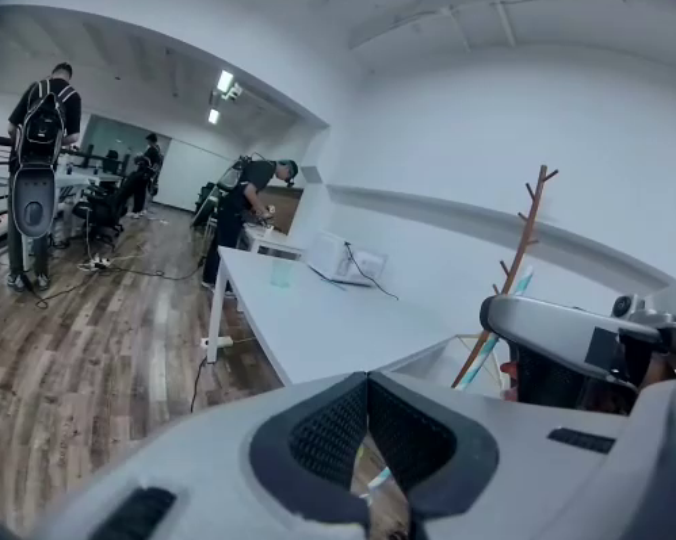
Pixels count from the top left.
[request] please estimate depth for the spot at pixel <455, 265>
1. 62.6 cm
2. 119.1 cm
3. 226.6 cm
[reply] 2. 119.1 cm
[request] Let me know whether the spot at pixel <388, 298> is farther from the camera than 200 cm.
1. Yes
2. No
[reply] 2. No
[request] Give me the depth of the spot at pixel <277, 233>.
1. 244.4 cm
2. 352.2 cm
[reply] 1. 244.4 cm
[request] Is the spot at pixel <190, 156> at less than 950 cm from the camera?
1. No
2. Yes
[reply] 2. Yes
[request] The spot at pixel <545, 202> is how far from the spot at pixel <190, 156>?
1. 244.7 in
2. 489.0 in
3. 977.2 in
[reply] 1. 244.7 in
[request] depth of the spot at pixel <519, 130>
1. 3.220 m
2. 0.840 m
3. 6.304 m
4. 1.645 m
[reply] 2. 0.840 m
